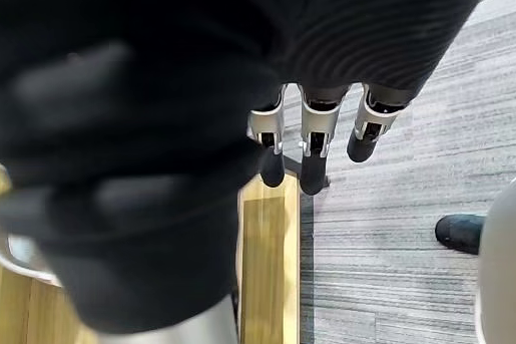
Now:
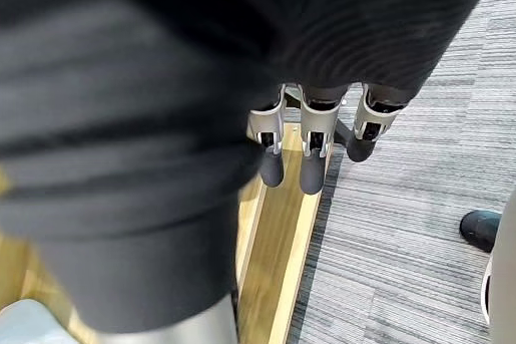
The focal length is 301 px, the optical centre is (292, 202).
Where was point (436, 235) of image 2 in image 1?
[417, 247]
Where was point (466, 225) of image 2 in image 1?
[440, 231]
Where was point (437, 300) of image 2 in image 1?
[435, 311]
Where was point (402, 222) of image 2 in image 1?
[383, 241]
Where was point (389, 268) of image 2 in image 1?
[382, 289]
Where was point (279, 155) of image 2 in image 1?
on the gripper
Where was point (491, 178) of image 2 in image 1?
[450, 182]
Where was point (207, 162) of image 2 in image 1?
on the gripper
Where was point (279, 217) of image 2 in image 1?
[265, 264]
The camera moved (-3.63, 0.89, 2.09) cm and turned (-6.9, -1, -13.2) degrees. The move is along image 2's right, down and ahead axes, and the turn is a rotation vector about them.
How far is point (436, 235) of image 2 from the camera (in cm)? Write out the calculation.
Match in image 1: (417, 247)
Lens distortion: small
Without the rotation = (417, 247) rotated by (6.9, 1, 13.2) degrees = (412, 239)
Shift in x = 412 − 436 = -24 px
Pixels from centre = 412 − 292 = 120 px
Depth = (focal length × move right − pixels from centre × move ahead) / shift = (301 × (-3.63) − 120 × 2.09) / (-24) = (-1092.63 − 250.8) / (-24) = -1343.43 / (-24) = 56.0 cm
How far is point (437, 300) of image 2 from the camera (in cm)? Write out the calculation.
Match in image 1: (435, 311)
Lens distortion: small
Without the rotation = (435, 311) rotated by (6.9, 1, 13.2) degrees = (412, 301)
Shift in x = 412 − 437 = -25 px
Pixels from centre = 412 − 292 = 120 px
Depth = (focal length × move right − pixels from centre × move ahead) / shift = (301 × (-3.63) − 120 × 2.09) / (-25) = (-1092.63 − 250.8) / (-25) = -1343.43 / (-25) = 53.7 cm
